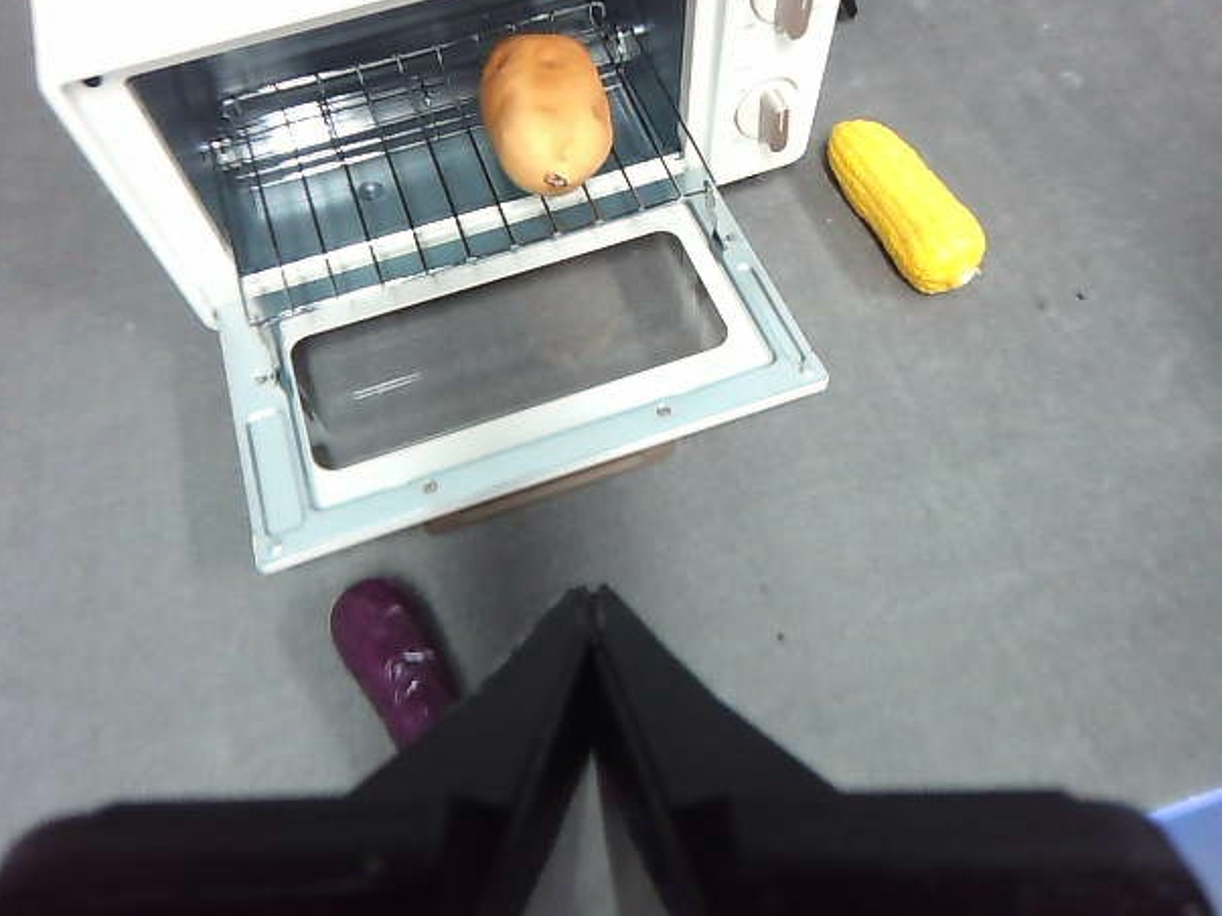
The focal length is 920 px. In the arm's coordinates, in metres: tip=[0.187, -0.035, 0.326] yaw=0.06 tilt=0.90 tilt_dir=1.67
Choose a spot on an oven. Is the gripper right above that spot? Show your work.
Oven: pixel (130, 27)
Where the gripper would land: (632, 881)
Gap right in the picture ≈ -0.185 m
Gap up in the picture ≈ 0.288 m
Picture right, in the arm's axes = (cos(yaw), sin(yaw)) = (cos(0.06), sin(0.06)) = (0.998, 0.060)
Picture up, in the arm's axes = (-sin(yaw), cos(yaw)) = (-0.060, 0.998)
Move = gap right * picture right + gap up * picture up = -0.185 * (0.998, 0.060) + 0.288 * (-0.060, 0.998) = (-0.202, 0.276) m
Target = tip + move = (0.187, -0.035) + (-0.202, 0.276) = (-0.015, 0.241) m
Length of the move = sqrt((-0.202)^2 + 0.276^2) = 0.342 m
Lined up (within 0.02 m)? 0.342 >= 0.02, so no
